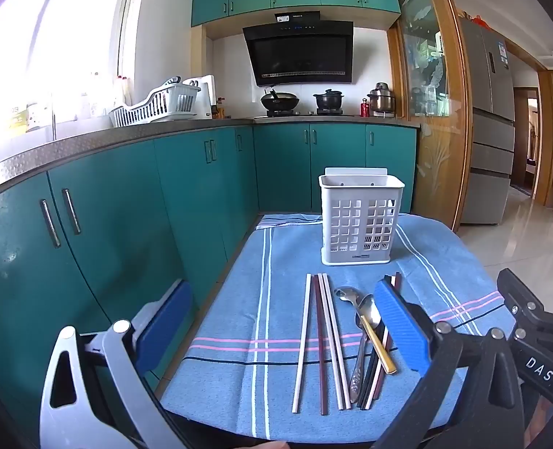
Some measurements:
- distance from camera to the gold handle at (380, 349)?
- 8.7 in
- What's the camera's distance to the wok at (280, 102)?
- 62.0 in
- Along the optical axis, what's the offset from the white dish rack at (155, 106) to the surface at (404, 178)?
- 31.6 in
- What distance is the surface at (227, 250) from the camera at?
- 46.8 in
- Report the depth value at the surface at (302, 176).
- 65.4 in
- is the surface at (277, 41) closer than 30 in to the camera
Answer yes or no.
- no
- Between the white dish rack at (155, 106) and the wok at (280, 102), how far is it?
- 43.6 in
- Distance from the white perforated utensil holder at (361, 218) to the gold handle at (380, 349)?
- 8.5 in
